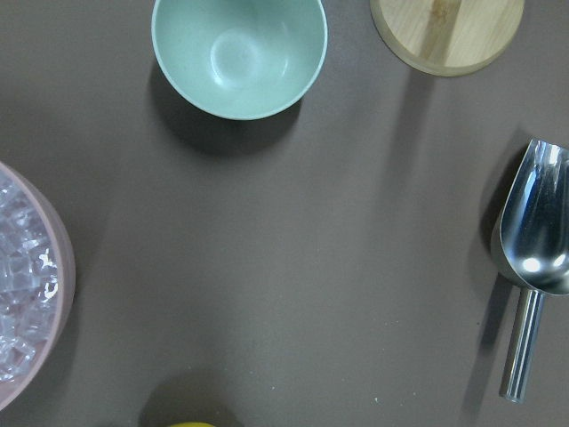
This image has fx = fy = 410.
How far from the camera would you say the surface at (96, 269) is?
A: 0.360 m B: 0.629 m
A

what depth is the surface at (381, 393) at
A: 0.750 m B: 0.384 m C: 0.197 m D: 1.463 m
B

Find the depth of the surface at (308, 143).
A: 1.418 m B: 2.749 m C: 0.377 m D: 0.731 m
C

